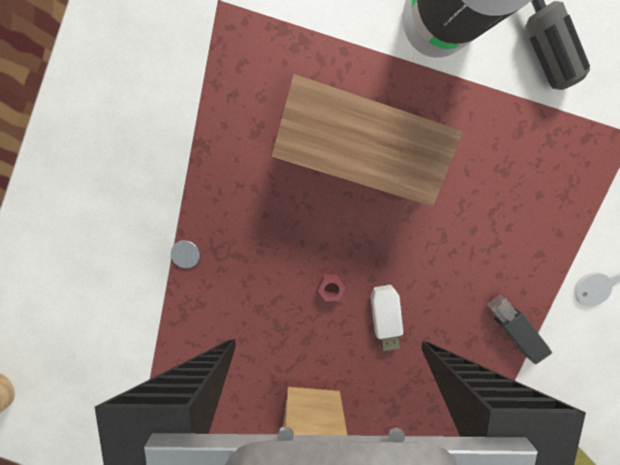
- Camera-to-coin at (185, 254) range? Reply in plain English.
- Looks like 8.0 inches.
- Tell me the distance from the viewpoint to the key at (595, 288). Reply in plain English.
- It's 8.6 inches away.
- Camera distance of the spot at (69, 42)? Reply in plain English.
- Looks like 6.9 inches.
